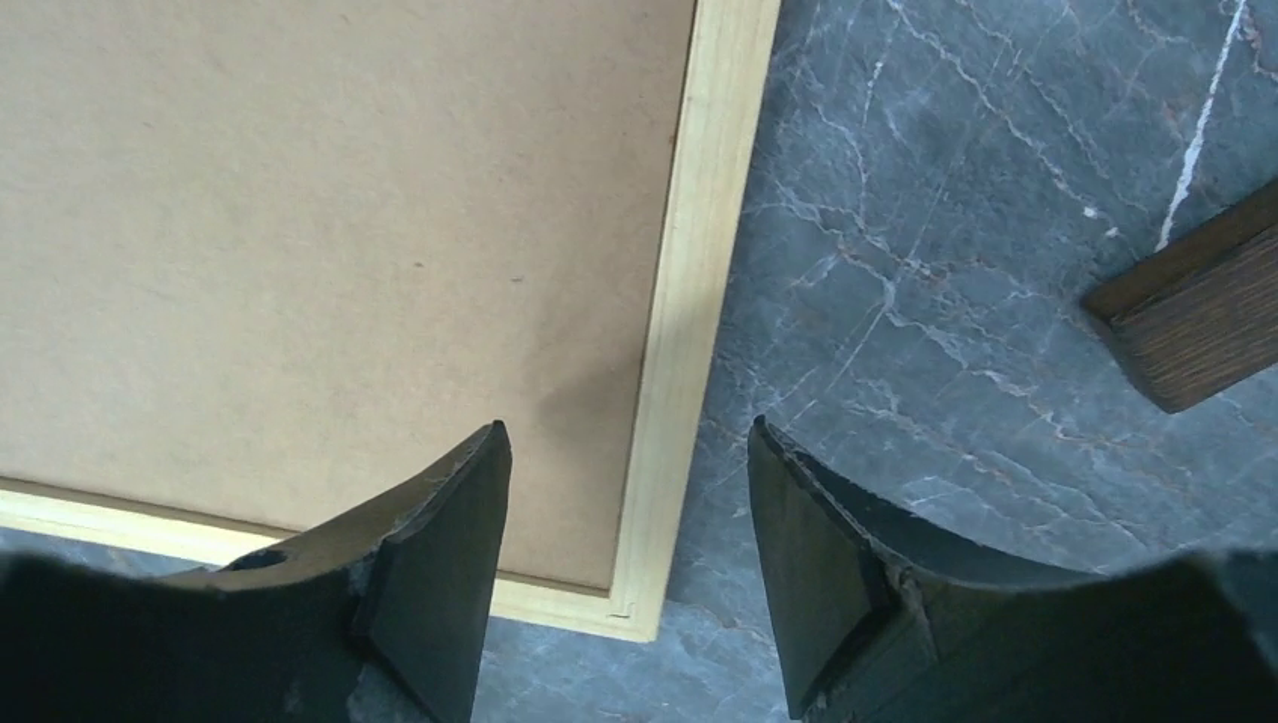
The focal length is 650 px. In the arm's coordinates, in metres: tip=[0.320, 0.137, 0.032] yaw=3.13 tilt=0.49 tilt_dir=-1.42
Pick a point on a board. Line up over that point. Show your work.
Board: pixel (369, 211)
Going straight down, the gripper lands at: (633, 411)
Offset right in the image: about -0.064 m
Offset up in the image: about 0.046 m
Image right, in the arm's axes = (cos(yaw), sin(yaw)) = (cos(3.13), sin(3.13)) = (-1.000, 0.012)
Image up, in the arm's axes = (-sin(yaw), cos(yaw)) = (-0.012, -1.000)
Move = offset right * image right + offset up * image up = -0.064 * (-1.000, 0.012) + 0.046 * (-0.012, -1.000) = (0.063, -0.047) m
Target = tip + move = (0.320, 0.137) + (0.063, -0.047) = (0.383, 0.090) m
Distance to move = sqrt(0.063^2 + (-0.047)^2) = 0.079 m
Lined up before the move (within 0.02 m)? 0.079 >= 0.02, so no
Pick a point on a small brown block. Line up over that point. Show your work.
Small brown block: pixel (1182, 312)
Going straight down, the gripper lands at: (633, 411)
Offset right in the image: about 0.116 m
Offset up in the image: about 0.031 m
Image right, in the arm's axes = (cos(yaw), sin(yaw)) = (cos(3.13), sin(3.13)) = (-1.000, 0.012)
Image up, in the arm's axes = (-sin(yaw), cos(yaw)) = (-0.012, -1.000)
Move = offset right * image right + offset up * image up = 0.116 * (-1.000, 0.012) + 0.031 * (-0.012, -1.000) = (-0.116, -0.030) m
Target = tip + move = (0.320, 0.137) + (-0.116, -0.030) = (0.204, 0.107) m
Distance to move = sqrt((-0.116)^2 + (-0.030)^2) = 0.120 m
Lined up before the move (within 0.02 m)? 0.120 >= 0.02, so no
